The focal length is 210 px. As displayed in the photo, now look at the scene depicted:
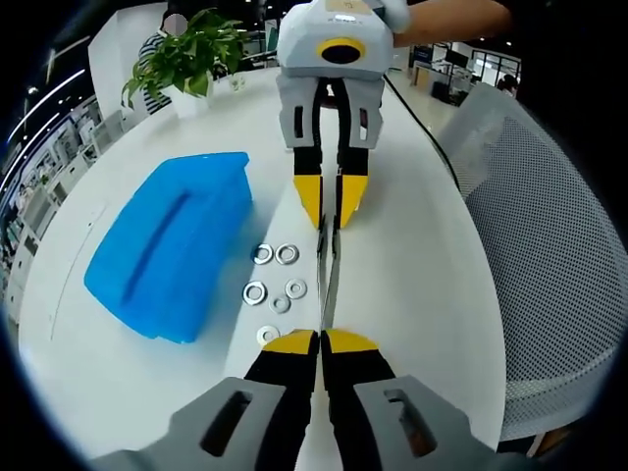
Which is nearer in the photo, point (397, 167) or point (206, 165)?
point (206, 165)

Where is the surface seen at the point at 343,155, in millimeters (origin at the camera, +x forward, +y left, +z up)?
(151, -20, 63)

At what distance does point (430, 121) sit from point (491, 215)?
132.39 inches

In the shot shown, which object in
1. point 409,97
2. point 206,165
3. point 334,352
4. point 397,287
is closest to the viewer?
point 334,352

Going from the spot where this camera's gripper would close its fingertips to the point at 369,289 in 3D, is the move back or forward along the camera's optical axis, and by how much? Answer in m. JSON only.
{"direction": "forward", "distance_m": 0.032}

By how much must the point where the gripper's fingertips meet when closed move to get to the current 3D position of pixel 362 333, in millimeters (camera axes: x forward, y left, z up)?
(11, -27, -7)

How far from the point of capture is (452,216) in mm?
192

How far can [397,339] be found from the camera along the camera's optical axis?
0.12 metres

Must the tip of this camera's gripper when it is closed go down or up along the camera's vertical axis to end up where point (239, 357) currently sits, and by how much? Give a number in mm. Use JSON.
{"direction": "down", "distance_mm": 24}

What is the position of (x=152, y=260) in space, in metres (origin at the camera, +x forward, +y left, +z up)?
(0.159, 0.167, -0.024)

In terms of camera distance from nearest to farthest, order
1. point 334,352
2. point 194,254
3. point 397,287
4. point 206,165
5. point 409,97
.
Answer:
point 334,352 → point 194,254 → point 397,287 → point 206,165 → point 409,97

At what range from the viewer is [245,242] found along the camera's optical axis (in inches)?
6.90

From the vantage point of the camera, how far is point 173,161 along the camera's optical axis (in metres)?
0.18

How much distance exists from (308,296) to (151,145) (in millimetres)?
552

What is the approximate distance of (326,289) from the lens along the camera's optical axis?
0.15 m

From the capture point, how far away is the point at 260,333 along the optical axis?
0.13 metres

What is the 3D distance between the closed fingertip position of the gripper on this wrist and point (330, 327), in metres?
0.02

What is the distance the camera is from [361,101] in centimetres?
13.4

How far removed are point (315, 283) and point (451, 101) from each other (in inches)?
220.93

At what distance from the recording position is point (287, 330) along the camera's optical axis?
0.424ft

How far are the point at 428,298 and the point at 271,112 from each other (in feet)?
1.48

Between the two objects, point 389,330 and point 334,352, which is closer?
point 334,352

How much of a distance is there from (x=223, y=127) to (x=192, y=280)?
0.37 meters

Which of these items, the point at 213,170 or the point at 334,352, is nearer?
the point at 334,352

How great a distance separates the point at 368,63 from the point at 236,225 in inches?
6.69

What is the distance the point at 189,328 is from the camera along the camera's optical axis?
0.374 feet

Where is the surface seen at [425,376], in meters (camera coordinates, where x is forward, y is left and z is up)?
(0.103, -0.073, -0.095)
